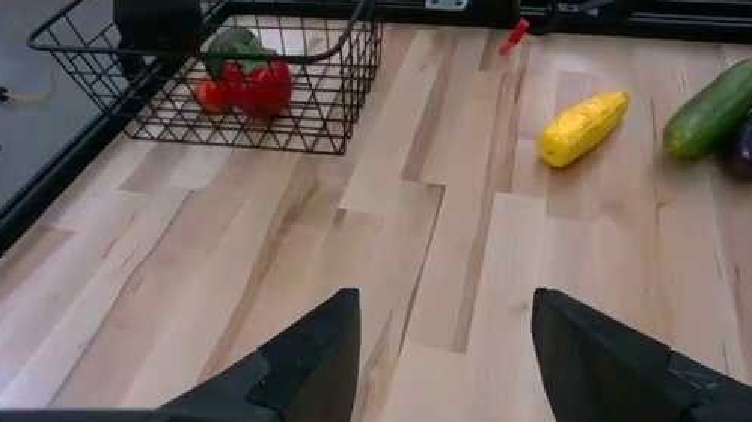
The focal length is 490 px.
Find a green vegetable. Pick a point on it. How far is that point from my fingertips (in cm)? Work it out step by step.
Where the fingertips would meet: at (449, 308), depth ≈ 11.0 cm
Green vegetable: at (706, 121), depth ≈ 41.7 cm
Ahead = object depth − fingertip depth = 41.7 − 11.0 = 30.7 cm
Right of the fingertips ≈ 25.0 cm
Down from the fingertips ≈ -10.7 cm
Total distance = √(ahead² + right² + down²) = √(30.7² + 25.0² + (-10.7)²) = 41.0 cm
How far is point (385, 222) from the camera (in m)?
0.413
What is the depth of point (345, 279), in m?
0.377
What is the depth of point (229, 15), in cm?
66.9
